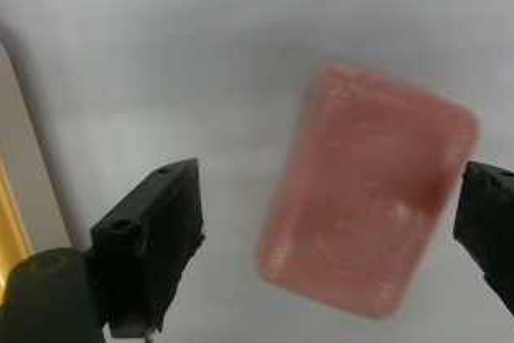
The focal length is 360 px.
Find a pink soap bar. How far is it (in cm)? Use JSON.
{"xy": [369, 187], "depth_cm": 11.2}
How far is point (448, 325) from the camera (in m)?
0.156
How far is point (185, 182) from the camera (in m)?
0.091
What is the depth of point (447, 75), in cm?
13.3
